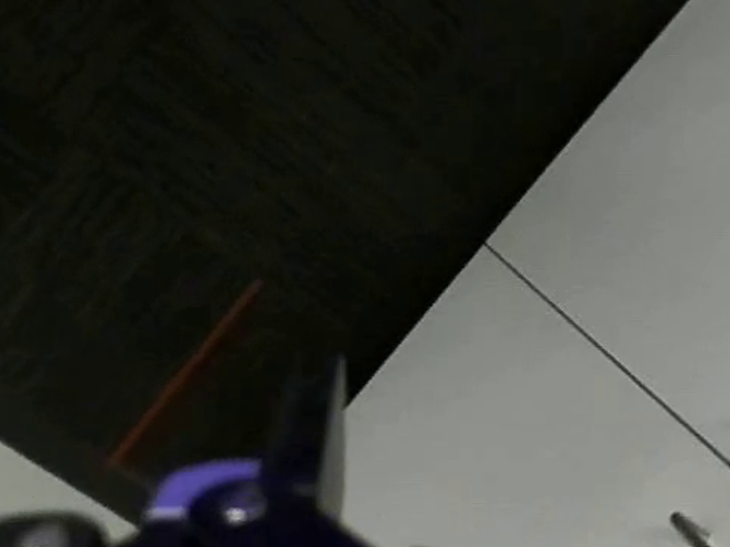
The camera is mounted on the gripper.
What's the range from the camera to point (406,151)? 129.7cm
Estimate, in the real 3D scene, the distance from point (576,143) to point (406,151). 21.9cm
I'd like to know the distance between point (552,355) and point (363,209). 46.6cm
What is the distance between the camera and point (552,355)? 89.3cm
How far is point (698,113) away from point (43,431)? 82.9cm
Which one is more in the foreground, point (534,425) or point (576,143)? point (534,425)
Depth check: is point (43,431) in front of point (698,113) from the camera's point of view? no
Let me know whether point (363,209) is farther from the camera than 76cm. yes
